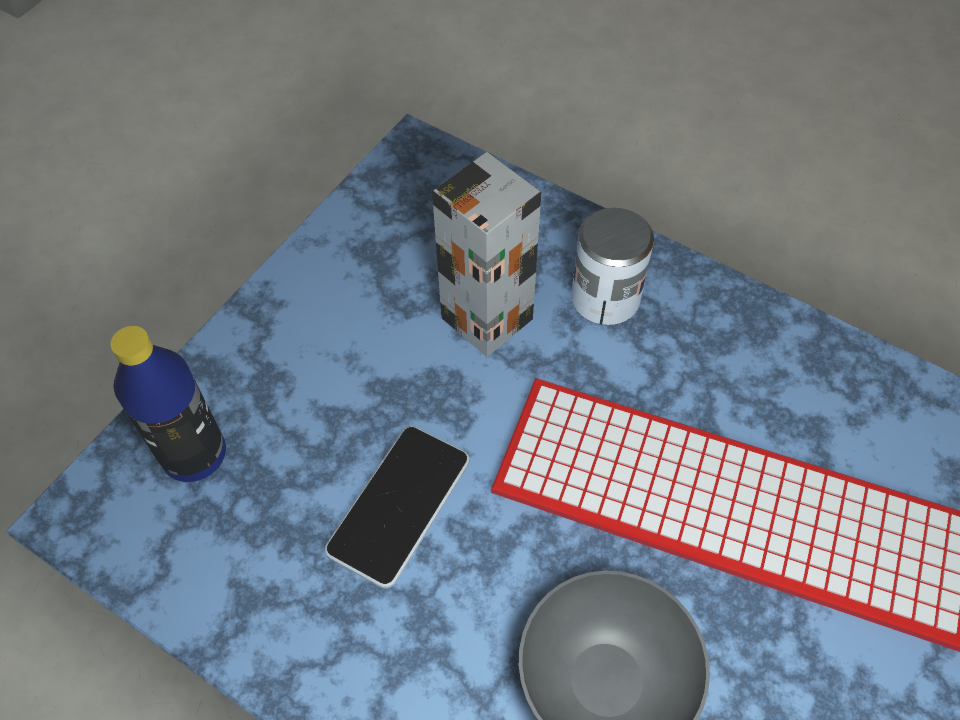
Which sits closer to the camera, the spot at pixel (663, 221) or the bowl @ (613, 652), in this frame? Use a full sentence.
Weighing the spot at pixel (663, 221) against the bowl @ (613, 652) for camera distance, the nearer is the bowl @ (613, 652).

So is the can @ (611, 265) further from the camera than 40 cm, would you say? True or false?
True.

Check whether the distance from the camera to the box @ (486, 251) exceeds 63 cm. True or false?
True.

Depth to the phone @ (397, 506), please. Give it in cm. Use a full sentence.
Relative to the camera, the phone @ (397, 506) sits at a depth of 92.3 cm.

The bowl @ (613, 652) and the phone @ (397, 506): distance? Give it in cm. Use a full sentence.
The estimated distance from the phone @ (397, 506) to the bowl @ (613, 652) is 23.7 cm.

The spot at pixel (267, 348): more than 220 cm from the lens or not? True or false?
False.

